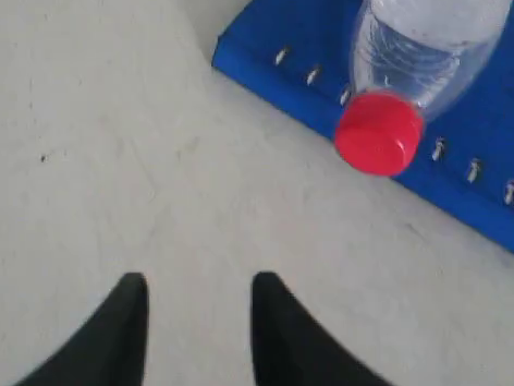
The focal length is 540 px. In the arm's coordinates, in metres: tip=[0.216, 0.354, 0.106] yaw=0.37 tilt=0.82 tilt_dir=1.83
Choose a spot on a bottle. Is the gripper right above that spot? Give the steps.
Bottle: pixel (432, 25)
Going straight down, the gripper lands at: (165, 366)
Error right in the picture ≈ 0.113 m
Error up in the picture ≈ 0.145 m
Picture right, in the arm's axes = (cos(yaw), sin(yaw)) = (cos(0.37), sin(0.37)) = (0.932, 0.362)
Picture up, in the arm's axes = (-sin(yaw), cos(yaw)) = (-0.362, 0.932)
Move = error right × picture right + error up × picture up = 0.113 × (0.932, 0.362) + 0.145 × (-0.362, 0.932) = (0.053, 0.176) m
Target = tip + move = (0.216, 0.354) + (0.053, 0.176) = (0.269, 0.530) m
Distance to move = √(0.053² + 0.176²) = 0.184 m
Lined up (within 0.02 m)? 0.184 ≥ 0.02, so no
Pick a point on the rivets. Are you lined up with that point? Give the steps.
Rivets: pixel (438, 148)
Going straight down, the gripper lands at: (165, 366)
Error right in the picture ≈ 0.128 m
Error up in the picture ≈ 0.101 m
Picture right, in the arm's axes = (cos(yaw), sin(yaw)) = (cos(0.37), sin(0.37)) = (0.932, 0.362)
Picture up, in the arm's axes = (-sin(yaw), cos(yaw)) = (-0.362, 0.932)
Move = error right × picture right + error up × picture up = 0.128 × (0.932, 0.362) + 0.101 × (-0.362, 0.932) = (0.083, 0.140) m
Target = tip + move = (0.216, 0.354) + (0.083, 0.140) = (0.299, 0.494) m
Distance to move = √(0.083² + 0.140²) = 0.163 m
Lined up (within 0.02 m)? 0.163 ≥ 0.02, so no
